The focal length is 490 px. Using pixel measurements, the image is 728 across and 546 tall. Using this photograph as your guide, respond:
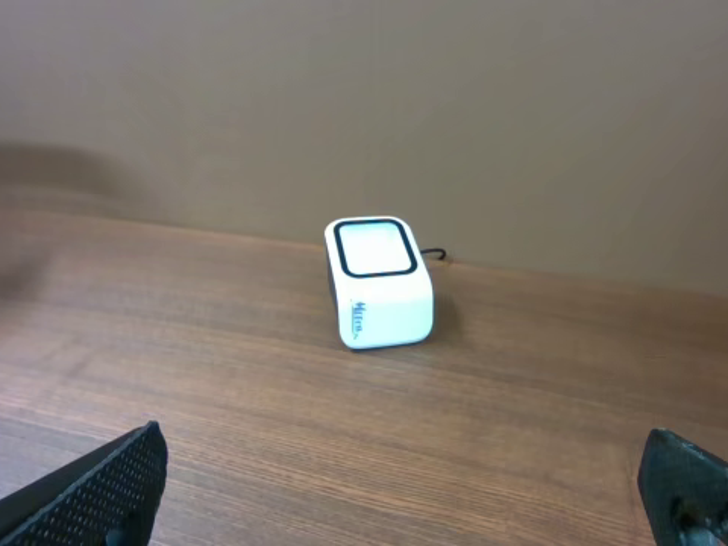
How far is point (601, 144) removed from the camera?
0.522 m

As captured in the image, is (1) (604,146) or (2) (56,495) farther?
(1) (604,146)

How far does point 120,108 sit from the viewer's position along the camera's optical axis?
70.1 cm

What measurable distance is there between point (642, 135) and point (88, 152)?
29.36 inches

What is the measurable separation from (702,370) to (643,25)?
1.115 ft

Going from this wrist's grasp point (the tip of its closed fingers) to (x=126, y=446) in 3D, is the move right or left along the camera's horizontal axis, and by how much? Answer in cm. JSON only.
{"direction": "left", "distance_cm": 4.7}

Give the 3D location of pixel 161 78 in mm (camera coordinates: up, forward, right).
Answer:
(254, 660, -262)

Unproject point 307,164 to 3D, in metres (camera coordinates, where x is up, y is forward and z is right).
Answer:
(0.141, 0.647, -0.072)

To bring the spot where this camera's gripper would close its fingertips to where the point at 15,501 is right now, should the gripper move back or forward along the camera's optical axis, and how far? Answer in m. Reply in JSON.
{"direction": "back", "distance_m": 0.026}

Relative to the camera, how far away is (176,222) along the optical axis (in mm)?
757

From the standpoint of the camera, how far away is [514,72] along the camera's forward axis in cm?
52.0

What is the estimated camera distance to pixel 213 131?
670 mm

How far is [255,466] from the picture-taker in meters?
0.337

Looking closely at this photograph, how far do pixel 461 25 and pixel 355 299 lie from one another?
0.320 m

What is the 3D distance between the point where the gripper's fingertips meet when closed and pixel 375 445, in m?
0.272

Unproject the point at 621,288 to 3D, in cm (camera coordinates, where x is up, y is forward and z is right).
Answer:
(-1.9, 56.8, 31.0)

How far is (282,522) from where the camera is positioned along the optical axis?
0.296 metres

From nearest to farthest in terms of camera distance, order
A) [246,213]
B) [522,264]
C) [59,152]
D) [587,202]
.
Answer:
[587,202] → [522,264] → [246,213] → [59,152]

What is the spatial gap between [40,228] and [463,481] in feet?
2.357

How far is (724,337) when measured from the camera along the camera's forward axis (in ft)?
1.545

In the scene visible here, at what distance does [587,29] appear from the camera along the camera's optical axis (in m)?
0.481

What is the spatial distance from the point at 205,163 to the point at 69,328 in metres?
0.293

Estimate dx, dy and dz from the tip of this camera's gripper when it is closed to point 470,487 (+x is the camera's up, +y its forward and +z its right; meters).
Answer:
(-0.106, 0.221, 0.063)

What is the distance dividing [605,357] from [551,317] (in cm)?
7.7

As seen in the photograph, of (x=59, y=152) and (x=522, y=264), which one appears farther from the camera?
(x=59, y=152)

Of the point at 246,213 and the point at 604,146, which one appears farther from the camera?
the point at 246,213

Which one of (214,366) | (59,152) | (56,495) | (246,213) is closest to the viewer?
(56,495)
